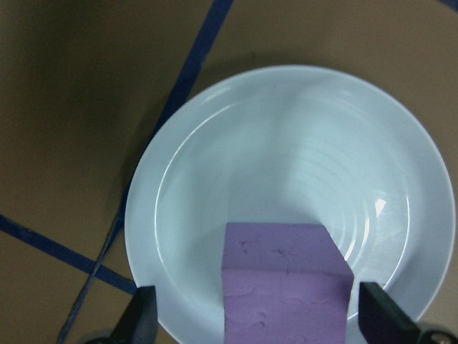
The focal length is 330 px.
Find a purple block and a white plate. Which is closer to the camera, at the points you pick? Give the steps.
Purple block: at (283, 284), depth ≈ 15.4 cm
White plate: at (286, 143), depth ≈ 19.9 cm
Comparison: 15.4 < 19.9
Closer: purple block
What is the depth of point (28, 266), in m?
0.22
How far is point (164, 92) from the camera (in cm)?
19.8
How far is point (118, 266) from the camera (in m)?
0.22
